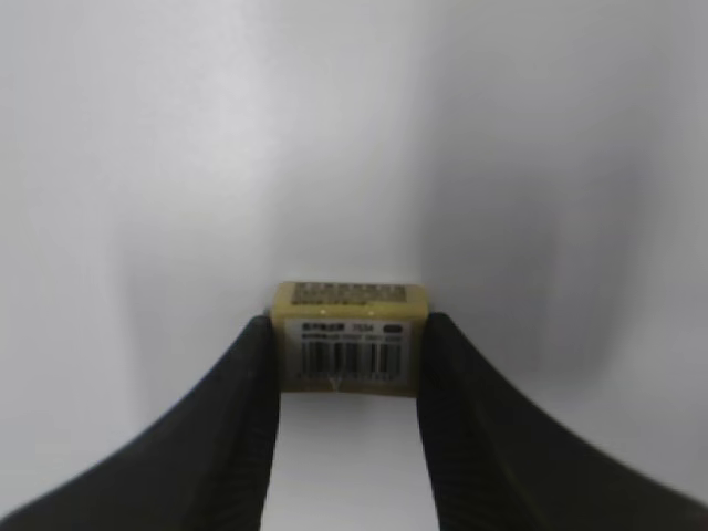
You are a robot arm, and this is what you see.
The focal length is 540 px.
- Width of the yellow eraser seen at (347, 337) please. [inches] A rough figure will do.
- 1 inch
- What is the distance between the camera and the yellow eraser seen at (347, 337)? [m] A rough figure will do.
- 0.11 meters
